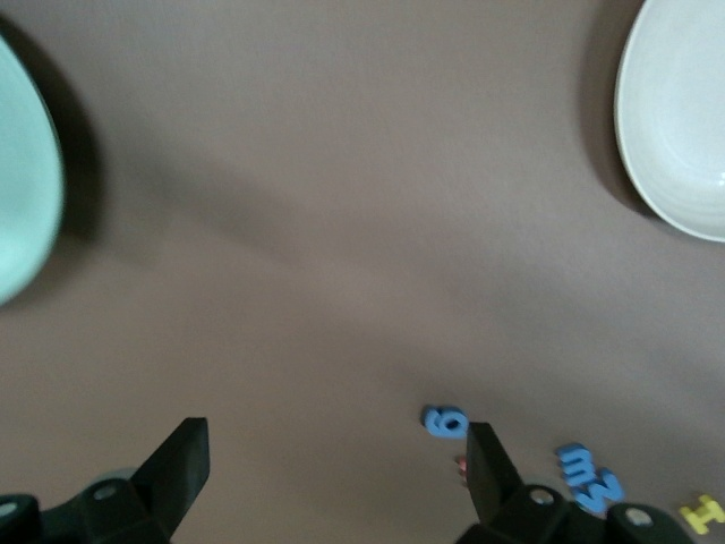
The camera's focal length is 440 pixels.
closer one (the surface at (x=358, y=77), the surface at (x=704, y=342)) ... the surface at (x=358, y=77)
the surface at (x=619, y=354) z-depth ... 342mm
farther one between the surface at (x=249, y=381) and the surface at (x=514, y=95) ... the surface at (x=249, y=381)
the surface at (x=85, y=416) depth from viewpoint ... 323mm
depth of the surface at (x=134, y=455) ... 337mm
